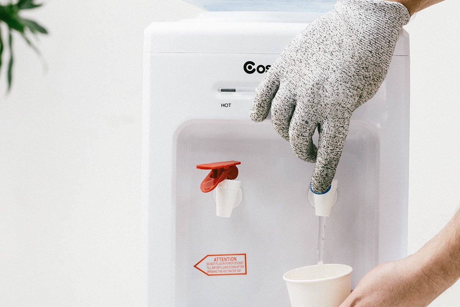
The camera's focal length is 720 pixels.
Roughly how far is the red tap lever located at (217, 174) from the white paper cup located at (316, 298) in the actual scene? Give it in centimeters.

approx 17.2 cm

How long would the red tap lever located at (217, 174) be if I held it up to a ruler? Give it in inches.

It's about 1.9 in long.

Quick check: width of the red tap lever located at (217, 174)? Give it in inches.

I'd put it at 0.9 in.

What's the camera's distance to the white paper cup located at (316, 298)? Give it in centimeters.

I'd estimate 74.9 cm.

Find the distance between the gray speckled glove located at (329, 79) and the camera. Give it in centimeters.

I'd estimate 72.8 cm.

